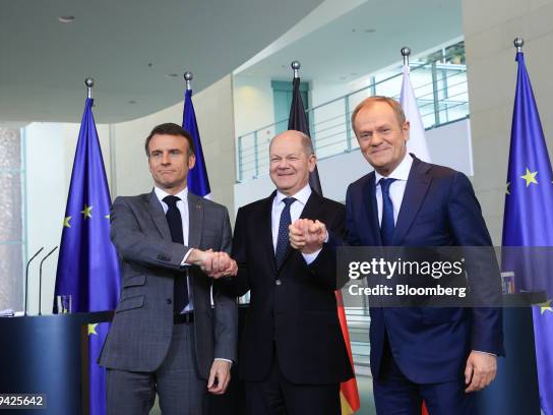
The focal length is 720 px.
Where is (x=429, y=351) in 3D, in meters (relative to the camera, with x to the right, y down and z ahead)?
(0.45, 0.42, 2.09)

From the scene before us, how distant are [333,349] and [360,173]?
8625 mm

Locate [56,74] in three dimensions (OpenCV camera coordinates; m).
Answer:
(-2.19, -1.32, 7.15)

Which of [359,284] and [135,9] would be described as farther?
[135,9]

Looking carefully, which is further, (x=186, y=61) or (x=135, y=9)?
(x=186, y=61)

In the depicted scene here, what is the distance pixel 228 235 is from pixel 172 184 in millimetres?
294

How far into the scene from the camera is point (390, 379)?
7.06ft

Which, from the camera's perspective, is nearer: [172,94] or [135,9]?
[135,9]

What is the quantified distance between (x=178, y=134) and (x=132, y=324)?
0.73 m

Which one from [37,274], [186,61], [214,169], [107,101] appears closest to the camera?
[186,61]

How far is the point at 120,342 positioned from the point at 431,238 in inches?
45.6

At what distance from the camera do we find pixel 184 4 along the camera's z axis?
554cm

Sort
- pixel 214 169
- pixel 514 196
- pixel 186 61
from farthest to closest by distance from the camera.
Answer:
pixel 214 169 → pixel 186 61 → pixel 514 196

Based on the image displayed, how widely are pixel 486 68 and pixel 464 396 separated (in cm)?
609

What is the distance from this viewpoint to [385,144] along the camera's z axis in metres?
2.20

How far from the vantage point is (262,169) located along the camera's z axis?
14767 mm

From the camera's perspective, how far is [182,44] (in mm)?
6485

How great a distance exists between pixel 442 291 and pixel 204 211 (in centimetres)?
108

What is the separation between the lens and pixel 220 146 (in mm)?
14350

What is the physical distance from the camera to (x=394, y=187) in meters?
2.23

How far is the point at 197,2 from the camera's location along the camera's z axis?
5519mm

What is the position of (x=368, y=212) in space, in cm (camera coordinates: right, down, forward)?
(29, 1, 224)

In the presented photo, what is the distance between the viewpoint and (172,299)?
255 centimetres
